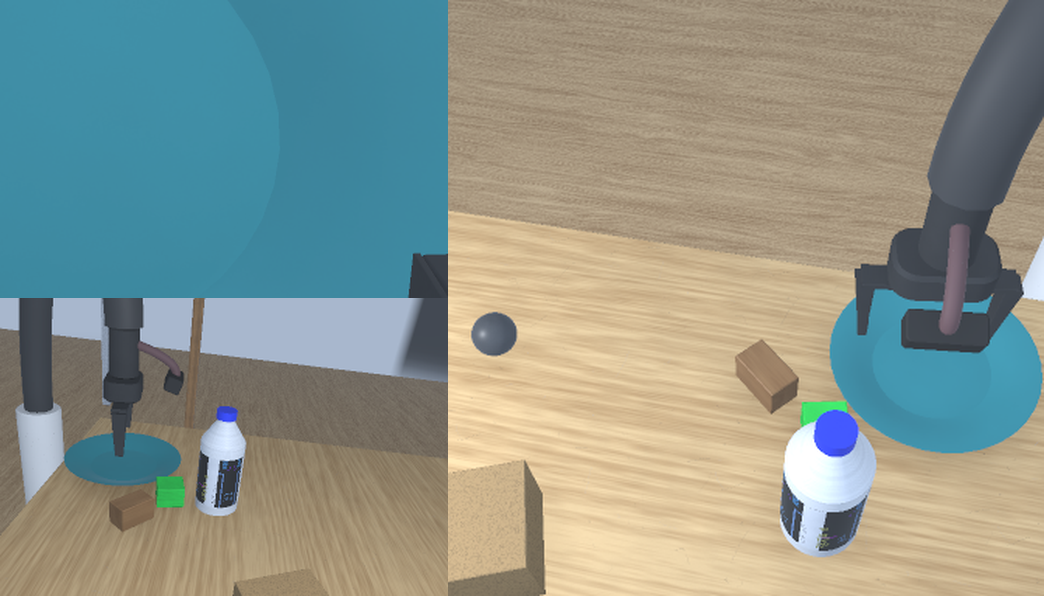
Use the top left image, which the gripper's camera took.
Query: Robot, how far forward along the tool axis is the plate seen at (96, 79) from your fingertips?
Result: 56 millimetres
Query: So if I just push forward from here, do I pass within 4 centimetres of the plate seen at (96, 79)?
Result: yes
